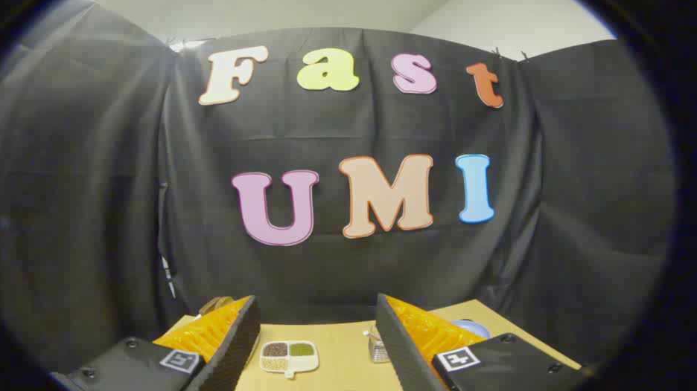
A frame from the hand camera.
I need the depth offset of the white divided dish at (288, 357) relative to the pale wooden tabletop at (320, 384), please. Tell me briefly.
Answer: The white divided dish at (288, 357) sits 9.8 centimetres further back.
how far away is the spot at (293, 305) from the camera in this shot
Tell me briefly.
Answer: Looks like 82.0 centimetres.
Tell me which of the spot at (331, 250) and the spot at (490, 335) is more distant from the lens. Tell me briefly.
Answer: The spot at (331, 250), it's more distant.
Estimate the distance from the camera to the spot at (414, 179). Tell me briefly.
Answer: 87.5 centimetres from the camera.
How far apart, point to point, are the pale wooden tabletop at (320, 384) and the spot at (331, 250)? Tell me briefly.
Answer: Somewhere around 52.1 centimetres.
